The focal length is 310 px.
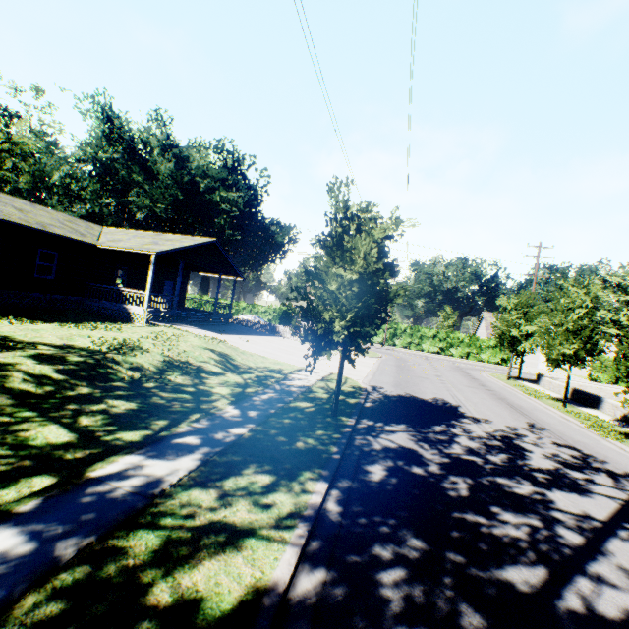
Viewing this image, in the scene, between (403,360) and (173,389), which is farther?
(403,360)

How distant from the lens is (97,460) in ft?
17.0

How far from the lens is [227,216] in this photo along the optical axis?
215 ft

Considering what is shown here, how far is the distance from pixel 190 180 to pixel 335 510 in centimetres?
7419

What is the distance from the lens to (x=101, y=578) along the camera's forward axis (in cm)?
303

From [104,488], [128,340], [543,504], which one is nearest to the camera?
[104,488]

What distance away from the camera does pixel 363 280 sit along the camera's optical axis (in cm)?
803

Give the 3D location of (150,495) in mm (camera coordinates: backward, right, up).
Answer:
(-4355, -2266, -2511)

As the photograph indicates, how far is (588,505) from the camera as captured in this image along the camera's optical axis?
626cm

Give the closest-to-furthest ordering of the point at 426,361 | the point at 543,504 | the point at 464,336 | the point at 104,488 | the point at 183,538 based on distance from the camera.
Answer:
the point at 183,538 → the point at 104,488 → the point at 543,504 → the point at 426,361 → the point at 464,336

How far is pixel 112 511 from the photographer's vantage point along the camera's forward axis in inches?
155

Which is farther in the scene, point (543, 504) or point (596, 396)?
point (596, 396)

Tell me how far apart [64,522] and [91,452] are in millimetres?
1937

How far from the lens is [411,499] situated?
5.49 meters

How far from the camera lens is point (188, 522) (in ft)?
13.0

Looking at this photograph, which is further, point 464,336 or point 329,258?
point 464,336

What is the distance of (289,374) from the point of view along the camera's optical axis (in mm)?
13836

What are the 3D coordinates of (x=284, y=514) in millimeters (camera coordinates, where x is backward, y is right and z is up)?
(-4395, -419, -2795)

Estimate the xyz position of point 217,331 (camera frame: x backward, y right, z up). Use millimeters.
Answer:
(-21766, -6700, -1190)

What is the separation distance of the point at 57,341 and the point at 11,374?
3625 mm

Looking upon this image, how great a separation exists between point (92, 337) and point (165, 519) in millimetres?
10321

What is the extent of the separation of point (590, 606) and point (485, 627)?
1602mm

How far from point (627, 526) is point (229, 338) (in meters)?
18.4
